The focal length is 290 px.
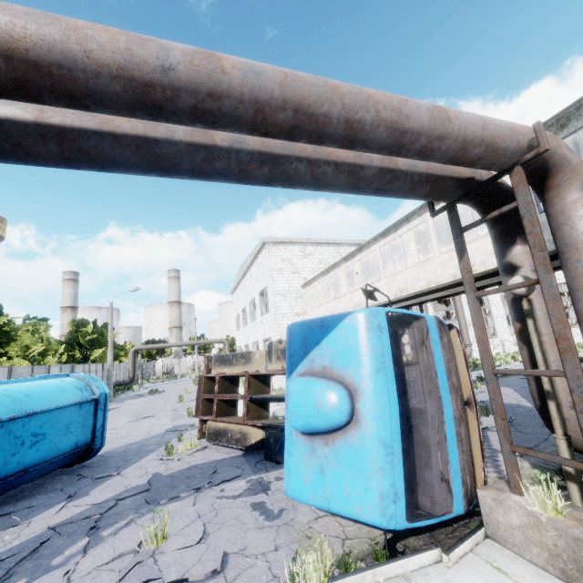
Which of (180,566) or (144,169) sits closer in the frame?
(144,169)

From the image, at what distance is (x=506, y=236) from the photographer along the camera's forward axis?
4.69 metres

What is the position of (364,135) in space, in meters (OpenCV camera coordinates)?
(0.74, -1.58, 2.94)

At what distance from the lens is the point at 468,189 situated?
4453 millimetres

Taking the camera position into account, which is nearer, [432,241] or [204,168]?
[204,168]

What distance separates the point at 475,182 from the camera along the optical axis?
14.6 feet

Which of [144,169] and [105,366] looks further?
[105,366]

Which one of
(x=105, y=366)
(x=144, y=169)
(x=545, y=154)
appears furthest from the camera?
(x=105, y=366)

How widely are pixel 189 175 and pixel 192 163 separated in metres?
0.16

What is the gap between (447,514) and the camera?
3.95 m

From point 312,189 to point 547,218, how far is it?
3463 millimetres

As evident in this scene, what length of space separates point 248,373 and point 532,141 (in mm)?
7901

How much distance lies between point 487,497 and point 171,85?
5.93m

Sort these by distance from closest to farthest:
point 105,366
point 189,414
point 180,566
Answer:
point 180,566, point 189,414, point 105,366

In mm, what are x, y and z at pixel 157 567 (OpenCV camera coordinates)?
(-1900, 3896, 4121)

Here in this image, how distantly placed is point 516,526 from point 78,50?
21.2ft

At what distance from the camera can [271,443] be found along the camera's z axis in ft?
25.2

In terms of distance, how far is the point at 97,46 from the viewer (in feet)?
6.73

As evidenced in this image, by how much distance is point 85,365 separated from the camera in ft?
112

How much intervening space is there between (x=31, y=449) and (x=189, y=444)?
3.99 meters

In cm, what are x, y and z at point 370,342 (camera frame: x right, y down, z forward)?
(114, 74, 421)

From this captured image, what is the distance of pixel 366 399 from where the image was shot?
13.1ft

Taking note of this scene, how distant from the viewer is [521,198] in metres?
3.68
